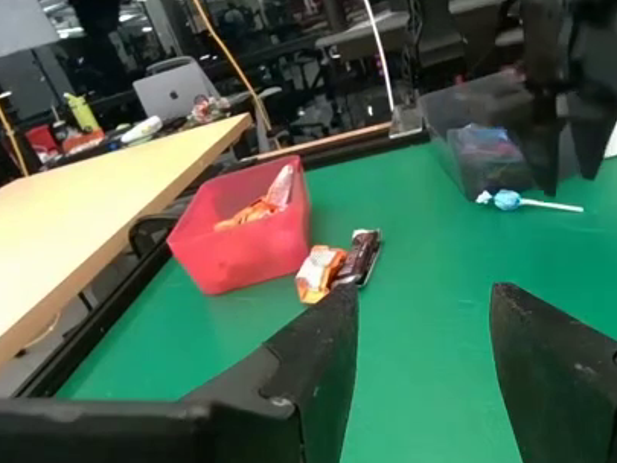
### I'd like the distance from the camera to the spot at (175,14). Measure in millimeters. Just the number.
2699

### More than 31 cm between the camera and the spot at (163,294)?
yes

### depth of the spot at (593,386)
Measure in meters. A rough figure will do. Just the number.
0.06

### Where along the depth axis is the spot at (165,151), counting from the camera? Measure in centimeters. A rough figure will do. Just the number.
117

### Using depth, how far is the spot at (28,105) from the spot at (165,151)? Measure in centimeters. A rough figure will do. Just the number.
189

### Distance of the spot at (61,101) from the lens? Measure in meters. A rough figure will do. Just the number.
2.72

